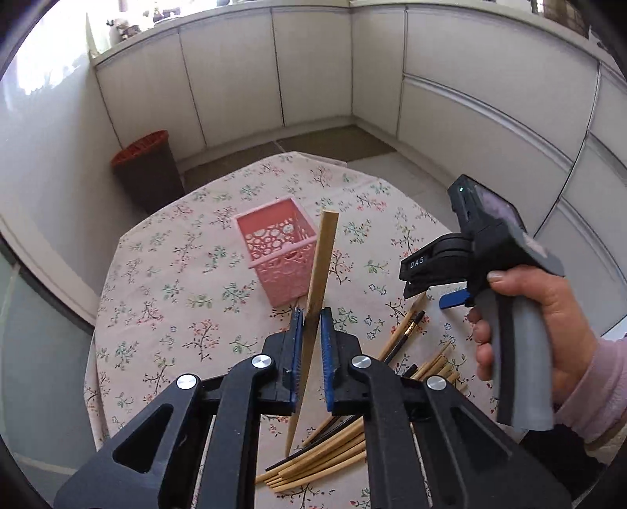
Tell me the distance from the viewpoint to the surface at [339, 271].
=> approximately 0.327 m
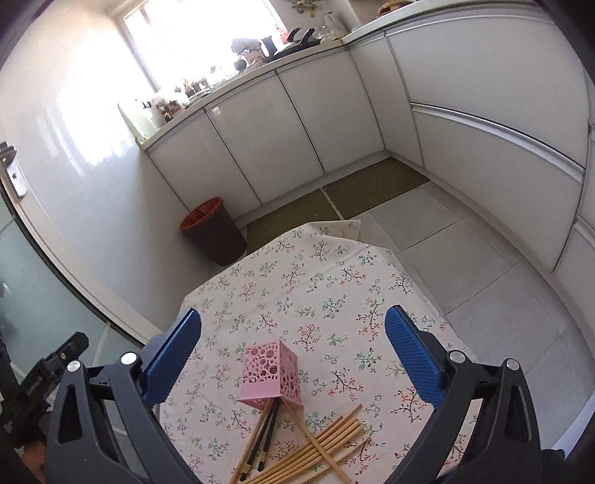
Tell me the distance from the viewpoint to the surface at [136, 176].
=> approximately 0.866 m
